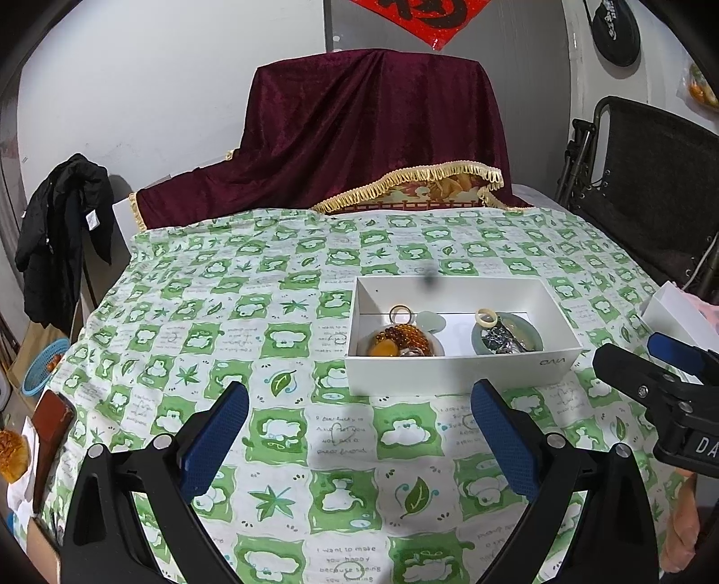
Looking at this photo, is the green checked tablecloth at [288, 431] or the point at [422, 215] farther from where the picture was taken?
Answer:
point at [422, 215]
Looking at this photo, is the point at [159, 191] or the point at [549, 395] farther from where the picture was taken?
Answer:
point at [159, 191]
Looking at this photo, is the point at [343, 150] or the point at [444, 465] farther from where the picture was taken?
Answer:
point at [343, 150]
